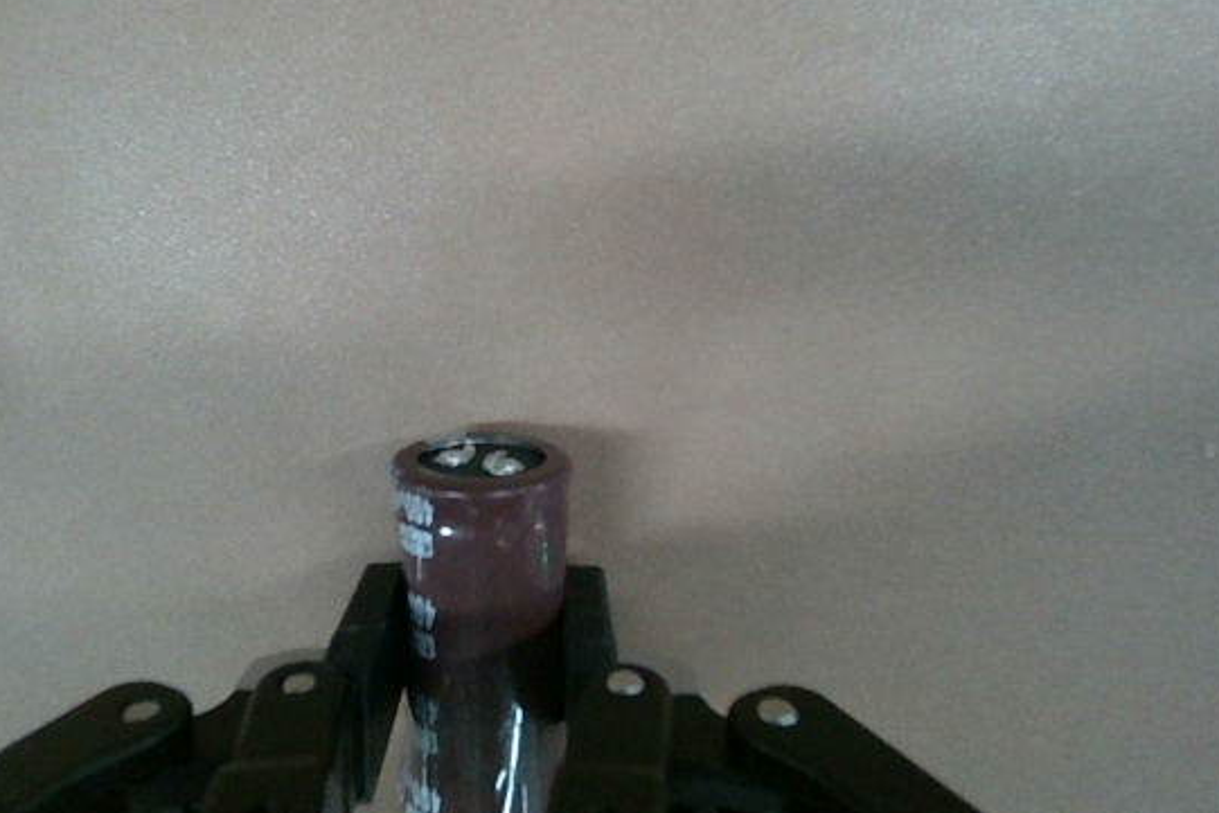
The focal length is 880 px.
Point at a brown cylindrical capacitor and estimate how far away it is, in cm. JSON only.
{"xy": [481, 498], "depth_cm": 13.3}
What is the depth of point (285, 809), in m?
0.09
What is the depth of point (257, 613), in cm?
17.6
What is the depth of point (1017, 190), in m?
0.15
